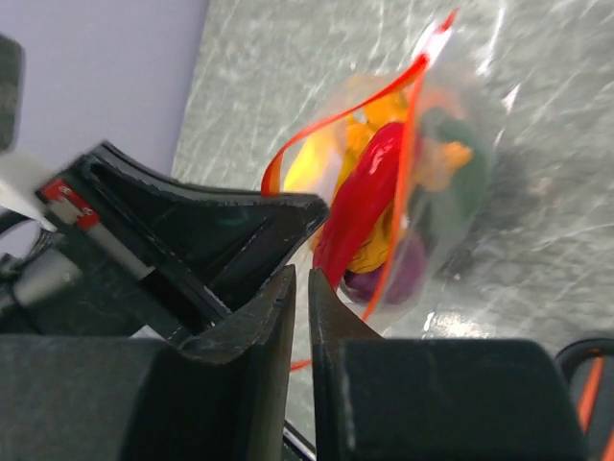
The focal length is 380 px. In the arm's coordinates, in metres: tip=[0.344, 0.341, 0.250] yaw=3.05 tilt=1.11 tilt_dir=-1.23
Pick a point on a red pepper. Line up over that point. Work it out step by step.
Red pepper: pixel (368, 192)
Spot straight below the gripper: (484, 265)
Error right in the picture ≈ -0.013 m
Error up in the picture ≈ 0.044 m
Picture right, in the arm's axes = (cos(yaw), sin(yaw)) = (cos(3.05), sin(3.05)) = (-0.996, 0.091)
Picture up, in the arm's axes = (-sin(yaw), cos(yaw)) = (-0.091, -0.996)
Move = error right × picture right + error up × picture up = -0.013 × (-0.996, 0.091) + 0.044 × (-0.091, -0.996) = (0.009, -0.045) m
Target = tip + move = (0.344, 0.341) + (0.009, -0.045) = (0.353, 0.296) m
Distance to move = √(0.009² + (-0.045)²) = 0.046 m
Lined up before the move (within 0.02 m)? 0.046 ≥ 0.02, so no
